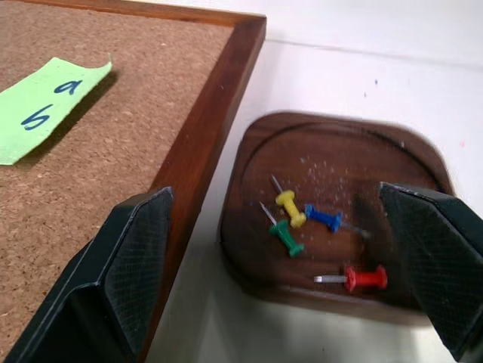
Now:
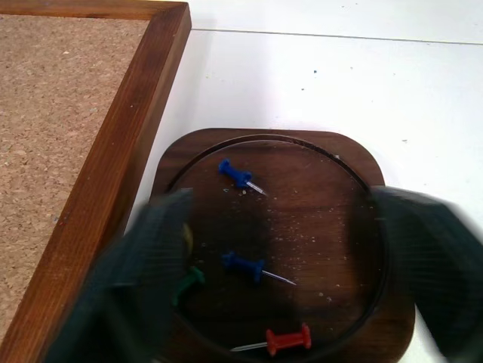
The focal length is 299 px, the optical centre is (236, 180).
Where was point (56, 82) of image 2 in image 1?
[155, 64]
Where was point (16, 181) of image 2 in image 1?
[125, 133]
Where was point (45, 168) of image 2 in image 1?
[148, 126]
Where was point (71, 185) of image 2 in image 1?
[170, 141]
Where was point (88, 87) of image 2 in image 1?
[182, 71]
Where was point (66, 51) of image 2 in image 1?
[163, 43]
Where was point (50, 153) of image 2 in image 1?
[152, 116]
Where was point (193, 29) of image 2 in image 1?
[266, 38]
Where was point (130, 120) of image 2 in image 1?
[221, 97]
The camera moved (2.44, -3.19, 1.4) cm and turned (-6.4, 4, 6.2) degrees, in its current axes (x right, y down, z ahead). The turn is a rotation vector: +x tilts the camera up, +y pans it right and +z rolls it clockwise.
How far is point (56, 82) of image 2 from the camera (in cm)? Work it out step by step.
Match in image 1: (155, 64)
Lens distortion: small
Corrected for the turn = (155, 64) rotated by (6.4, -4, -6.2) degrees = (112, 32)
Parallax in x = 112 − 56 = 56 px
Pixels from centre = 112 − 236 = -124 px
Depth = (focal length × move right − pixels from centre × move ahead) / parallax = (299 × 2.44 − (-124) × 1.4) / 56 = (729.56 − (-173.6)) / 56 = 903.16 / 56 = 16.1 cm
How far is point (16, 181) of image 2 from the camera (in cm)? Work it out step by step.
Match in image 1: (125, 133)
Lens distortion: small
Corrected for the turn = (125, 133) rotated by (6.4, -4, -6.2) degrees = (91, 110)
Parallax in x = 91 − 16 = 75 px
Pixels from centre = 91 − 236 = -145 px
Depth = (focal length × move right − pixels from centre × move ahead) / parallax = (299 × 2.44 − (-145) × 1.4) / 75 = (729.56 − (-203)) / 75 = 932.56 / 75 = 12.4 cm
